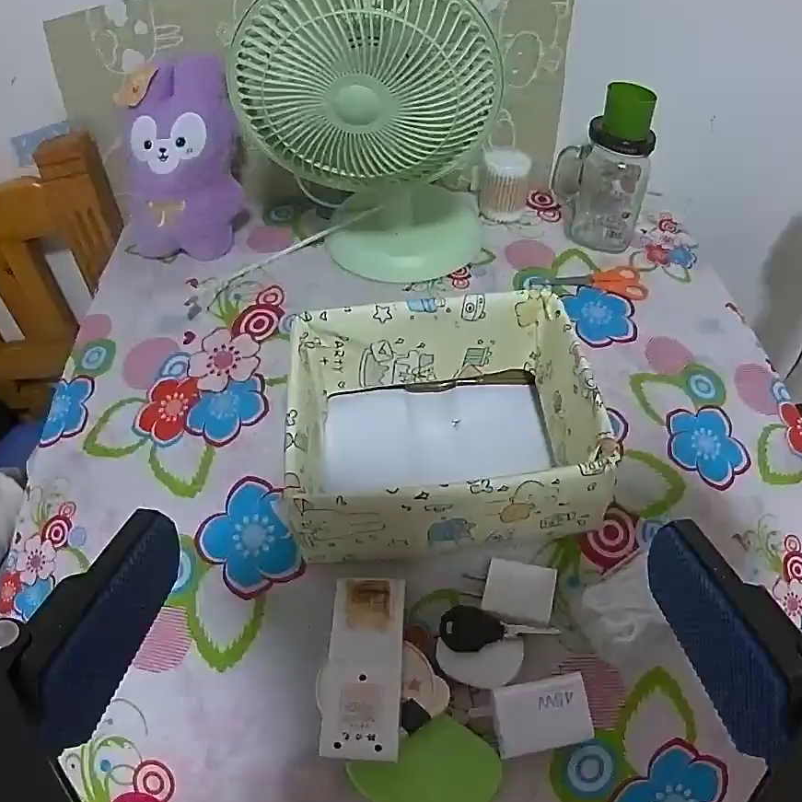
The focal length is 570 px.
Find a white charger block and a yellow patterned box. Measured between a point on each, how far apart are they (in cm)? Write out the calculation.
White charger block: pixel (544, 714), depth ≈ 27.8 cm
Yellow patterned box: pixel (432, 339), depth ≈ 42.3 cm
Offset across the image ≈ 23.1 cm
Depth offset = 42.3 - 27.8 = 14.5 cm
Total distance = sqrt(offset across the image^2 + depth offset^2) = sqrt(23.1^2 + 14.5^2) = 27.3 cm
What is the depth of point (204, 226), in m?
0.57
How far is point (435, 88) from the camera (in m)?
0.38
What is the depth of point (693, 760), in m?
0.26
